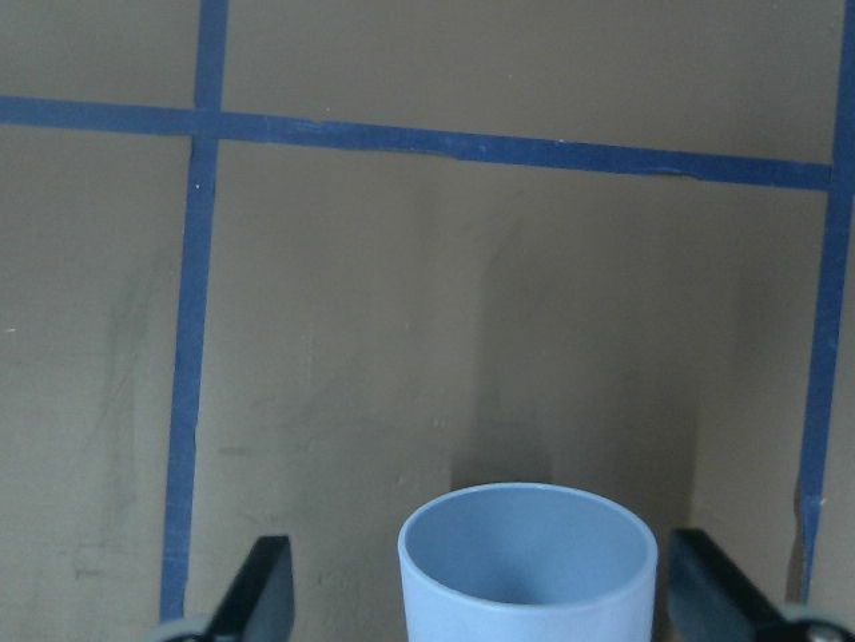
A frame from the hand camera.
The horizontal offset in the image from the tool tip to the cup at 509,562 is 0.7 inches right.
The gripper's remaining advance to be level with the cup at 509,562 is 2.6 inches.
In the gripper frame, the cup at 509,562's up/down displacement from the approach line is 1.5 inches down.
